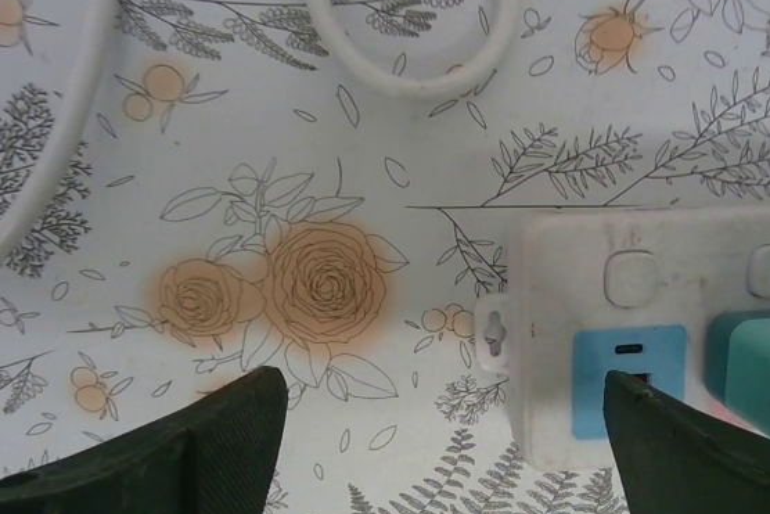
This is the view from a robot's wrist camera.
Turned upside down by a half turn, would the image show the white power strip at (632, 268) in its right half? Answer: no
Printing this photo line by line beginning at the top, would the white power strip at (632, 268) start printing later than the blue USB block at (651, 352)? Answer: no
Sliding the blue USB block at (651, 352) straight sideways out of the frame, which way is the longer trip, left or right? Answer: left
